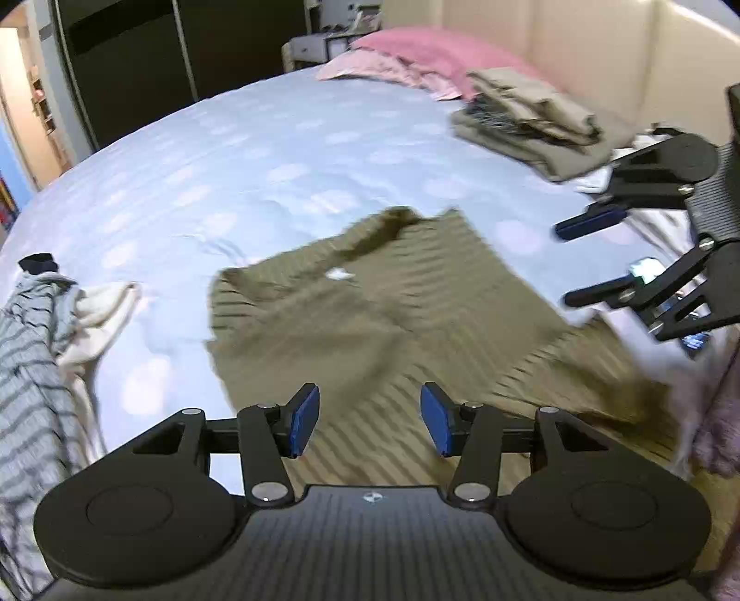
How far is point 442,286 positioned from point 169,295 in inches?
12.44

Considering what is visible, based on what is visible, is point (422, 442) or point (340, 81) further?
point (340, 81)

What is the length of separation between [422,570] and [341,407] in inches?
7.83

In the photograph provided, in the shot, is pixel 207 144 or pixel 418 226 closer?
pixel 418 226

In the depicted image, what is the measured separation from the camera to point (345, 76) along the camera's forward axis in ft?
3.455

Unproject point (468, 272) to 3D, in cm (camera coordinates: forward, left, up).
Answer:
(34.0, -9.6, 3.3)

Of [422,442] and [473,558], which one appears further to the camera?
[422,442]

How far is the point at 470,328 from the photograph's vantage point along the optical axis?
0.968 ft

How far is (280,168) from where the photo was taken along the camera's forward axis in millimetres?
562

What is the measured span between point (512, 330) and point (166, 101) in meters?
2.210

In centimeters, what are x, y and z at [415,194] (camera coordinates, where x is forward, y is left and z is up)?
(47.9, -6.0, 16.0)

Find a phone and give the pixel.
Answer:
[694,338]

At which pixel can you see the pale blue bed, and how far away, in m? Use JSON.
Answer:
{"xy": [259, 153], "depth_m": 0.617}

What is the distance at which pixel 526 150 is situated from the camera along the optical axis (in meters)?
0.532

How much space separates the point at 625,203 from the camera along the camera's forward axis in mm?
180

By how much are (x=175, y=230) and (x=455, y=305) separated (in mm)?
423

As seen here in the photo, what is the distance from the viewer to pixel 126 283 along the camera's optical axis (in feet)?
1.205

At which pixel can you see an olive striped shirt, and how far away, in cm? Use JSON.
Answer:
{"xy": [389, 319], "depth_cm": 28.6}

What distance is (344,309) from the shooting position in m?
0.270

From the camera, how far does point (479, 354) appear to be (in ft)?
0.900
